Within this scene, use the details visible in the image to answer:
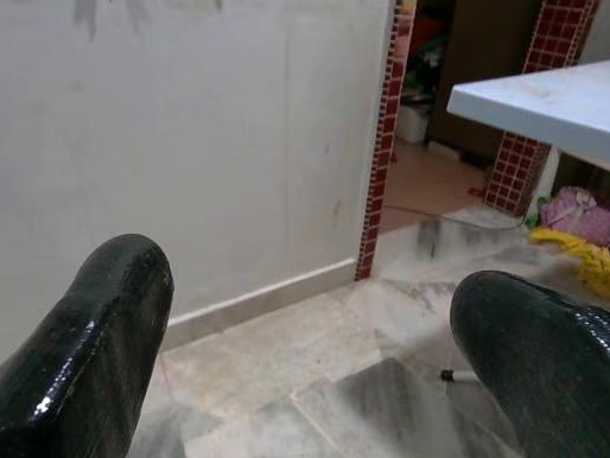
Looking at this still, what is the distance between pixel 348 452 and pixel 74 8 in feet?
3.421

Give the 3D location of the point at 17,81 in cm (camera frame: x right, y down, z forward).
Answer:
(-52.0, -26.7, 86.4)

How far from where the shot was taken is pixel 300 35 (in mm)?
1173

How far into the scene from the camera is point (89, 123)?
3.141 feet

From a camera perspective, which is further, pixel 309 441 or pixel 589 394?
pixel 309 441

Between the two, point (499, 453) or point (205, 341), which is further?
point (205, 341)

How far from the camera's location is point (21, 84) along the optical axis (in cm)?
87.0

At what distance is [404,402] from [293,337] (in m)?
0.356

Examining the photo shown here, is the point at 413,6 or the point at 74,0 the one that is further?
the point at 413,6

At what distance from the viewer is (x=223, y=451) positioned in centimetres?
102.2

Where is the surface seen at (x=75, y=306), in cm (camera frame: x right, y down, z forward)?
(-3.4, 1.2, 7.0)

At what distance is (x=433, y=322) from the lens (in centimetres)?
147.8

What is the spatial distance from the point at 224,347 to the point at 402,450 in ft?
1.751

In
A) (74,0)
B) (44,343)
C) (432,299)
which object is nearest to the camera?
(44,343)

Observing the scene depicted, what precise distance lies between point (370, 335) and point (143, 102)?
0.874 metres

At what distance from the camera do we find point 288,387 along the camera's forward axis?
47.11 inches

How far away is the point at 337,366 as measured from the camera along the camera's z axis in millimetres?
1279

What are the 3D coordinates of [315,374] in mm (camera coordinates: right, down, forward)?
(26, 382, 1246)

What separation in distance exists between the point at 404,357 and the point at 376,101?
721 mm

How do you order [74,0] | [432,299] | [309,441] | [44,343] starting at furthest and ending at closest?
1. [432,299]
2. [309,441]
3. [74,0]
4. [44,343]

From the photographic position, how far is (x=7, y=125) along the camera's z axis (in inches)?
34.62

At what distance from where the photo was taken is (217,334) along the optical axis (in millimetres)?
1355

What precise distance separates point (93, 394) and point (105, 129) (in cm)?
101.6
